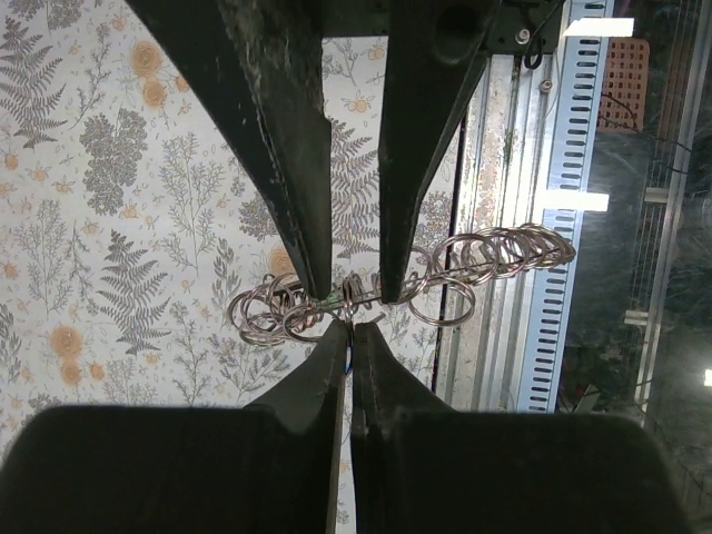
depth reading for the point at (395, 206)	10.1 cm
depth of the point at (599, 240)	44.6 cm
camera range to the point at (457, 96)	8.0 cm
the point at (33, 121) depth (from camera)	52.7 cm
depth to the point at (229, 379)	52.3 cm
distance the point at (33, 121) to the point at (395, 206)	61.5 cm
